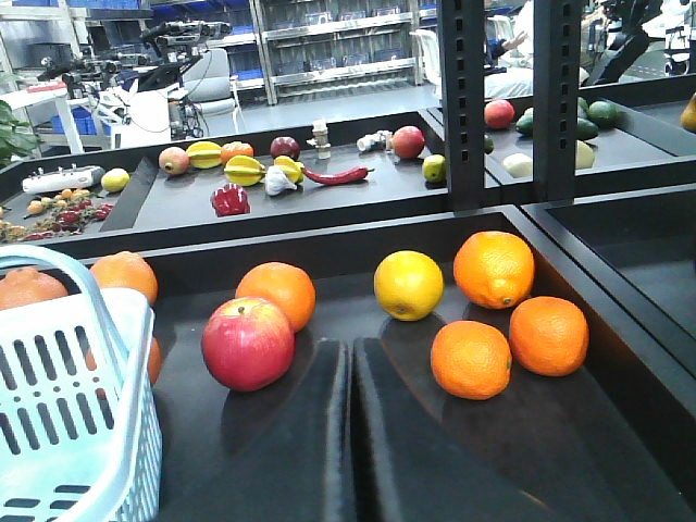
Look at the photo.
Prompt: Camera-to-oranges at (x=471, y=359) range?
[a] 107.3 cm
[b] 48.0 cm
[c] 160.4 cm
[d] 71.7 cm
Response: b

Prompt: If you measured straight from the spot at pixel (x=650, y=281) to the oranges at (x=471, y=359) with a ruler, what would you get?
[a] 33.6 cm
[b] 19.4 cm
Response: a

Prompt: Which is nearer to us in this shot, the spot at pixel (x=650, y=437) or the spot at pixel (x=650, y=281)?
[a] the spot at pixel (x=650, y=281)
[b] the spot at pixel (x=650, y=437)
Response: b

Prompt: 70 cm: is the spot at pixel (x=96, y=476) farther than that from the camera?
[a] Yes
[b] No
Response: b

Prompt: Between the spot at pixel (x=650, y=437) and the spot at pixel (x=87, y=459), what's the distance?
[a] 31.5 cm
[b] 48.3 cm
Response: b

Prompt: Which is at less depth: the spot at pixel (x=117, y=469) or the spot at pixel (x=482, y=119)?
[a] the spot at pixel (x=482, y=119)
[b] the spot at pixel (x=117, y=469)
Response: b

